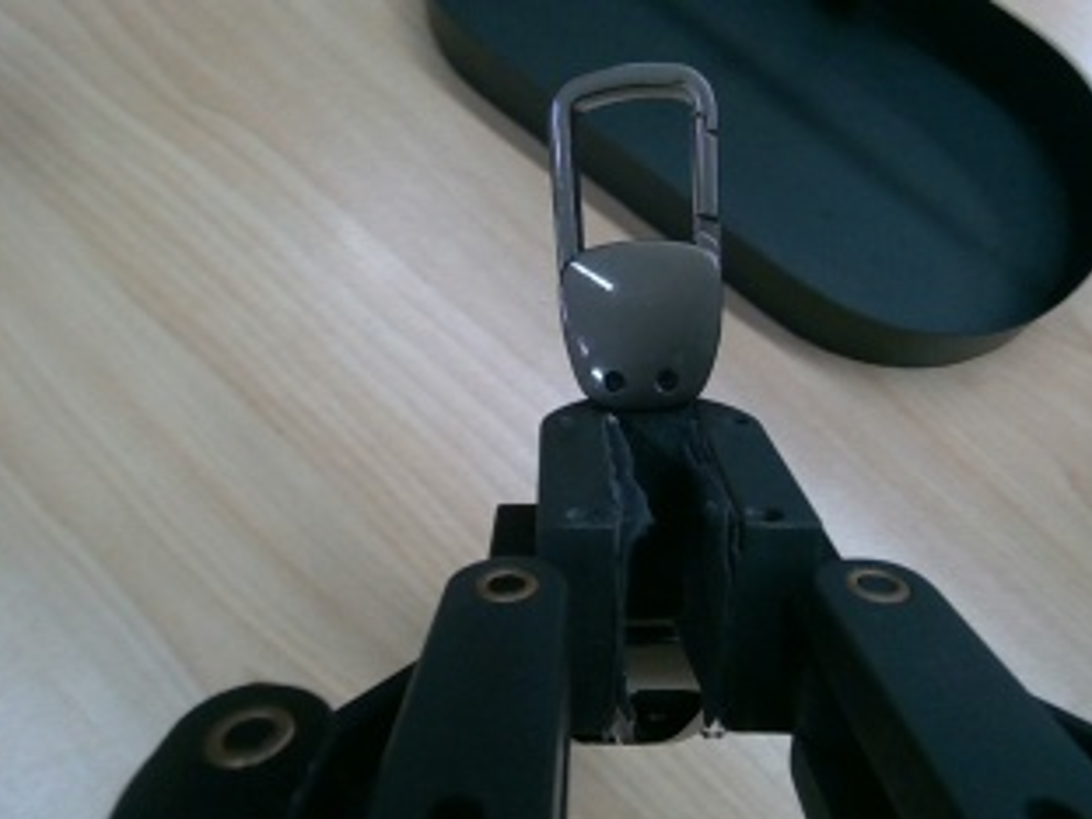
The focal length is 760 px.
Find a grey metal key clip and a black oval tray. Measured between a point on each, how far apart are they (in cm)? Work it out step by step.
Grey metal key clip: pixel (638, 288), depth ≈ 10.7 cm
Black oval tray: pixel (922, 187), depth ≈ 29.9 cm
Difference in the image plane ≈ 14.7 cm
Depth difference = 29.9 - 10.7 = 19.2 cm
Straight-line distance = √(difference in the image plane² + depth difference²) = √(14.7² + 19.2²) = 24.2 cm
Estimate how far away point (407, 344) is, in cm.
26.6
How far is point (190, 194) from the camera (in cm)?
28.2
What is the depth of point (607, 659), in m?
0.08
